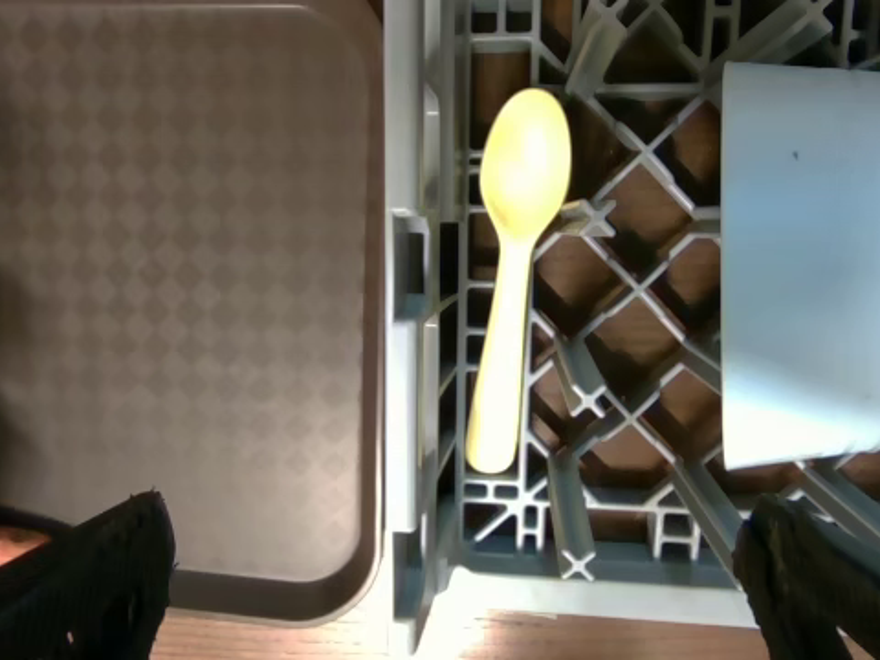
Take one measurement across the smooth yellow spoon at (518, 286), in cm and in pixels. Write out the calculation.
Physical size ≈ 14.9 cm
Edge pixels: (509, 464), (529, 90)
Apparent size = √((529 − 509)² + (464 − 90)²) = 375 px
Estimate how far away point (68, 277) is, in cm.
28.4
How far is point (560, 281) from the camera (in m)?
0.257
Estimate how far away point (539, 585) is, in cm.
25.1
